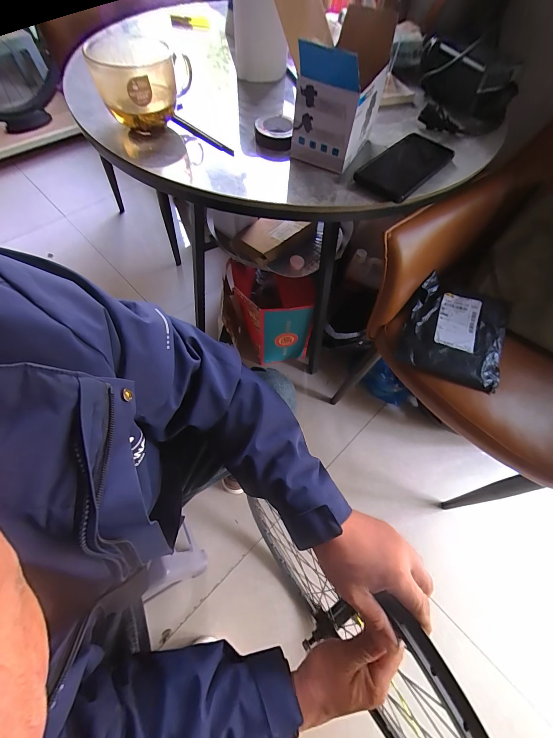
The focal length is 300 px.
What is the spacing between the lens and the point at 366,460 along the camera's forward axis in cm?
93.3

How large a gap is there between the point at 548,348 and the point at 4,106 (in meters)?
2.266

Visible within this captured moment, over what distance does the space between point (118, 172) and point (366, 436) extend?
1.534 metres

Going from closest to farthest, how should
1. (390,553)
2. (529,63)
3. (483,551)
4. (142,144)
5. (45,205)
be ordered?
(390,553) → (142,144) → (529,63) → (483,551) → (45,205)

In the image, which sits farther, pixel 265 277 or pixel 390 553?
pixel 265 277

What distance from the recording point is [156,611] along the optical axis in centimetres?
72.1

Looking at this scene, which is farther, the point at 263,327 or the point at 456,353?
the point at 263,327

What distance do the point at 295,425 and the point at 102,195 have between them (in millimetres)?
1492

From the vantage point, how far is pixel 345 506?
1.175ft

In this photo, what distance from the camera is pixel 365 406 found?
1.005 m

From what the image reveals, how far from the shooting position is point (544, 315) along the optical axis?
604 mm

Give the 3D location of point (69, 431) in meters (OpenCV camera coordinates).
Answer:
(-0.131, 0.039, 0.192)

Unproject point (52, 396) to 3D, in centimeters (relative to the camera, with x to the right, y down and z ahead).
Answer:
(-13.3, 1.6, 18.1)

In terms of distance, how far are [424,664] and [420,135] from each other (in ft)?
2.239

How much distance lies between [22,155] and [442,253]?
1.854 m

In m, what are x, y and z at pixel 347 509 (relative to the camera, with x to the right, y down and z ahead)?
(0.083, 0.165, 0.356)

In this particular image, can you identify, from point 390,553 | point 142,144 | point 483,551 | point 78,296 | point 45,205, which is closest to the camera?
point 78,296

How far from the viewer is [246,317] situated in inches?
35.91

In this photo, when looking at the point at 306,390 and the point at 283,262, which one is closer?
the point at 283,262

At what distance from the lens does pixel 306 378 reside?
105.5 cm

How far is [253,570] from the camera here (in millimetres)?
784

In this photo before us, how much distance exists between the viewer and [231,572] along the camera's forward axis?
30.72 inches

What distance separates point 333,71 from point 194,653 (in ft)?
2.474
